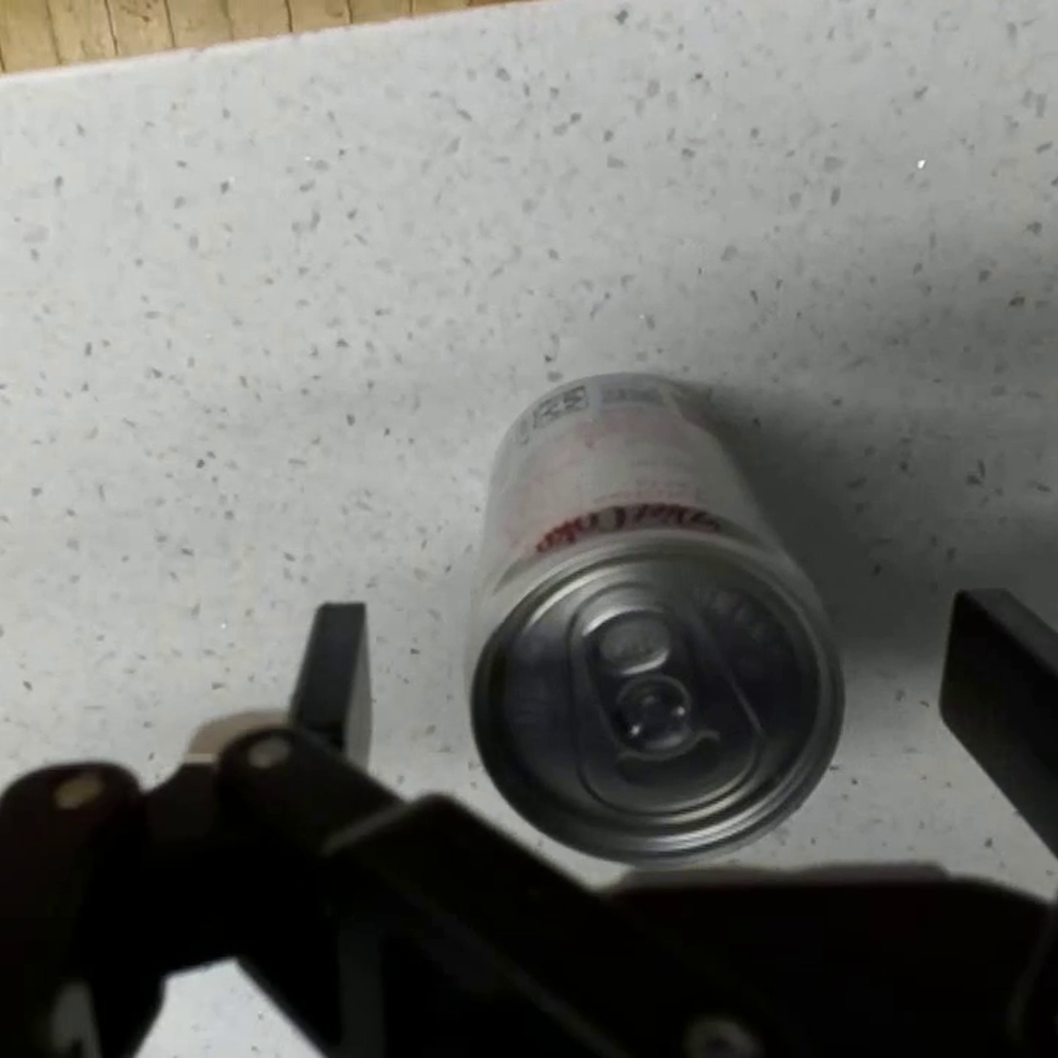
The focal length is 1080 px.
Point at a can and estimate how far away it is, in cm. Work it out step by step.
Location: (653, 659)
Opposite edges: (471, 722), (778, 539)
Apparent span = sqrt((778 - 471)**2 + (722 - 539)**2) = 357 px
Actual span ~ 5.4 cm
Distance = focal length * actual span / apparent span = 1080 * 5.4 / 357 = 16.3 cm
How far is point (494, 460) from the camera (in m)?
0.254
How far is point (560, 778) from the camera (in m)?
0.167
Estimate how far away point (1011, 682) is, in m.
0.142
